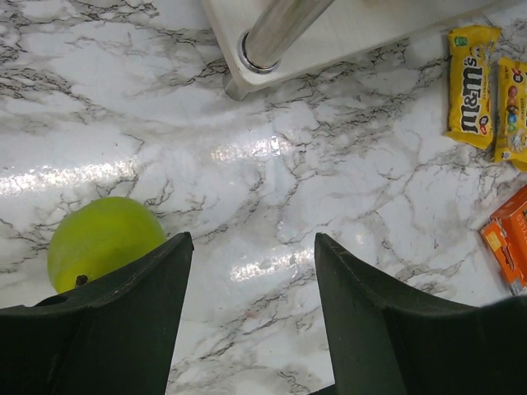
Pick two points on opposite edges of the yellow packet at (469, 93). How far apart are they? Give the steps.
Physical span ≈ 12.7 cm
Edges: (466, 141), (475, 26)
Apparent span = √((475 − 466)² + (141 − 26)²) = 115 px
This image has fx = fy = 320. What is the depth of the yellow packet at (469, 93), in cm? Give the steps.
Depth = focal length × physical span / apparent span = 320 × 12.7 / 115 = 35.3 cm
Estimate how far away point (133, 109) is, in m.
0.25
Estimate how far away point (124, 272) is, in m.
0.10
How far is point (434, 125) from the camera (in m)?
0.35
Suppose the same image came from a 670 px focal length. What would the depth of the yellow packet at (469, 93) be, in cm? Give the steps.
Depth = focal length × physical span / apparent span = 670 × 12.7 / 115 = 74.0 cm
